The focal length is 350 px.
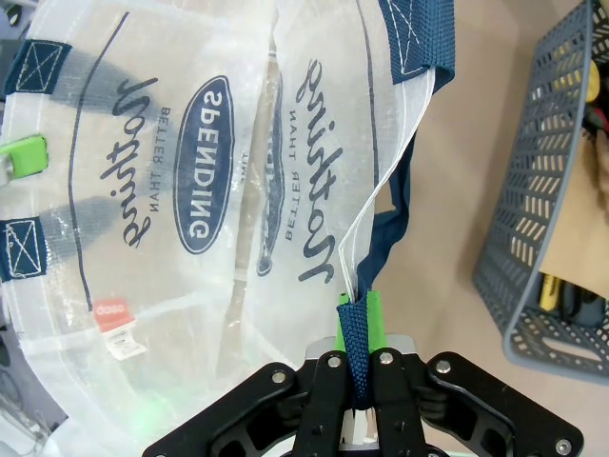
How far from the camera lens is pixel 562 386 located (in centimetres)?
31.0

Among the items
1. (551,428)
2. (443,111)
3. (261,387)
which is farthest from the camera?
(443,111)

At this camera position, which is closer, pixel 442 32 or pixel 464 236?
pixel 442 32

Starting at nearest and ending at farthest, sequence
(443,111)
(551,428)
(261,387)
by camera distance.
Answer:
(551,428), (261,387), (443,111)

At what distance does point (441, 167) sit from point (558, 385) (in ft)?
1.00

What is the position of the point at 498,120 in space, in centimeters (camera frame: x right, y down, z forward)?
(19.7, -11.8, 29.2)

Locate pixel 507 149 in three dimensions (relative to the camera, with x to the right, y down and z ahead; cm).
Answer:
(20.5, -8.8, 29.2)

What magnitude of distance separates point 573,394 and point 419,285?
27.7cm

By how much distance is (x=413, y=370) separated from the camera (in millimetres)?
96

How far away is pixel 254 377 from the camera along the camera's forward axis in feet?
0.31

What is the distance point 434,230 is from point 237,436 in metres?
0.29

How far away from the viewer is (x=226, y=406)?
0.277 feet

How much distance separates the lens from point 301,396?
92mm

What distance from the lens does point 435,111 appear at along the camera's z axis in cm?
30.3

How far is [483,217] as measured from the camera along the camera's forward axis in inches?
12.08

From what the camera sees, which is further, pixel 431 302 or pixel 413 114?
pixel 431 302

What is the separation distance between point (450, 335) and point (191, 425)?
0.32m

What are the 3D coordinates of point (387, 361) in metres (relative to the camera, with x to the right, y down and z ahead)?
(0.027, 0.037, 0.099)

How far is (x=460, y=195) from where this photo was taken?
31.0 cm

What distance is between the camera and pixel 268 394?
3.48 inches

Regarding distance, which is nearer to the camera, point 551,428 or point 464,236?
point 551,428

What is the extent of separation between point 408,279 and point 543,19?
0.34m
